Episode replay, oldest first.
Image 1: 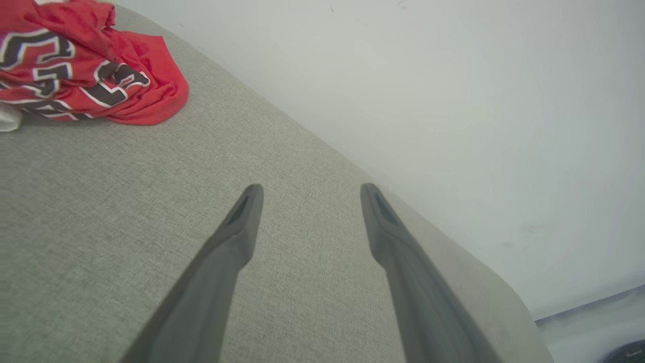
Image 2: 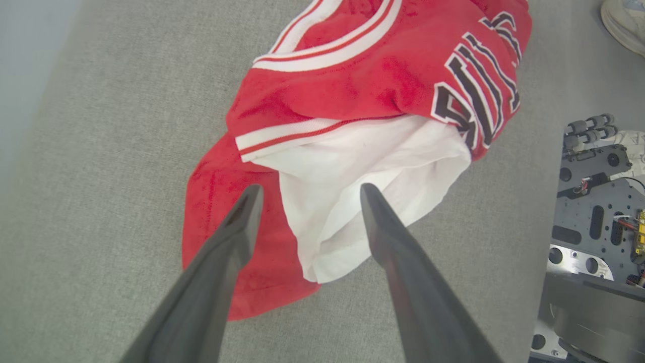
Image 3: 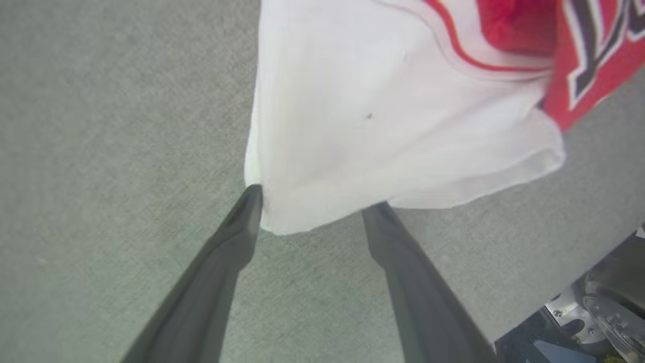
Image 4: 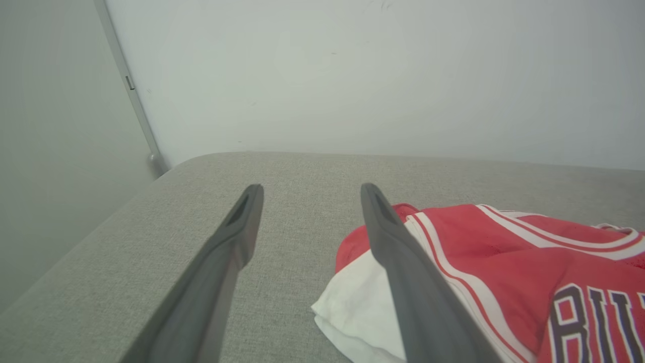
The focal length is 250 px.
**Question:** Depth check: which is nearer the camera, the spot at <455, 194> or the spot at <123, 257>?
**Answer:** spot at <123, 257>

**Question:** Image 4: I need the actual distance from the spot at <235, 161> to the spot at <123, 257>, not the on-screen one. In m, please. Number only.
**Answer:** 0.236

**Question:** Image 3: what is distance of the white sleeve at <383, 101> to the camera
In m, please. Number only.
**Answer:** 0.122

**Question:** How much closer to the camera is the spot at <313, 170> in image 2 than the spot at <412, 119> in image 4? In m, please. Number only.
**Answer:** 0.442

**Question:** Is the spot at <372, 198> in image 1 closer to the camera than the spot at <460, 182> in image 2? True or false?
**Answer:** True.

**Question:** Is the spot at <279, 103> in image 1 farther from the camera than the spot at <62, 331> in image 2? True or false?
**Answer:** True.

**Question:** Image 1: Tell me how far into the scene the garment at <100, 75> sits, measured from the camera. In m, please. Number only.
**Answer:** 0.194

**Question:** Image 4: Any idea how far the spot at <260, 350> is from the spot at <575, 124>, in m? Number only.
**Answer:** 0.813

